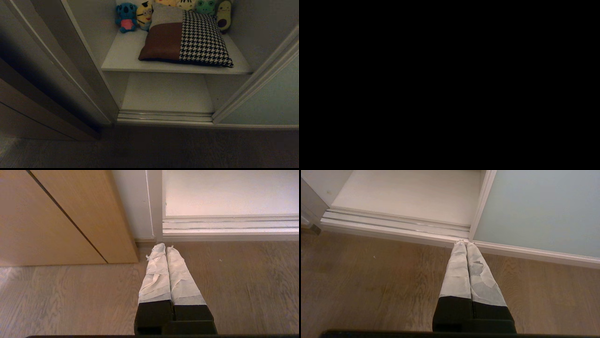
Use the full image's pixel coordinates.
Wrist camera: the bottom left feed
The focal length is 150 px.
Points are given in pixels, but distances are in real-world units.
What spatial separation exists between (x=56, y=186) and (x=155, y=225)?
424 mm

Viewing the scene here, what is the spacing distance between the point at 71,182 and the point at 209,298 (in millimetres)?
668

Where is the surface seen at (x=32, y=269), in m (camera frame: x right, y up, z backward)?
(-0.649, -0.077, -0.829)

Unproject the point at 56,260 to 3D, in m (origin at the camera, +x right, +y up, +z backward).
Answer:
(-0.466, -0.027, -0.754)

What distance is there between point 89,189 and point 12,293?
30.85 inches

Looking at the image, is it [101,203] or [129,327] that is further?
[129,327]

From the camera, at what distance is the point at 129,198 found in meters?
0.548

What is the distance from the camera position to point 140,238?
794 mm

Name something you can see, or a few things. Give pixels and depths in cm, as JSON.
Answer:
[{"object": "wooden floor", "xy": [69, 296], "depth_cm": 74.8}, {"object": "brown side panel", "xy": [58, 216], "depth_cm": 45.0}]

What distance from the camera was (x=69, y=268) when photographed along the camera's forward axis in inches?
32.06

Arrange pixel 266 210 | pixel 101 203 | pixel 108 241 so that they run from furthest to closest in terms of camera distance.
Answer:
pixel 266 210
pixel 108 241
pixel 101 203

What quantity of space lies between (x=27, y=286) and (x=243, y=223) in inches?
45.85

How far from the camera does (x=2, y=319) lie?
28.31 inches

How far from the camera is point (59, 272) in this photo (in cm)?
80.5

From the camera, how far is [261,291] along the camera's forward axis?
2.228 feet

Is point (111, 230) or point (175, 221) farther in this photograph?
point (175, 221)

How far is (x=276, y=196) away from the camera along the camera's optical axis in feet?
2.639

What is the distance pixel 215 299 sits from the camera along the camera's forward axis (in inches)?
26.77
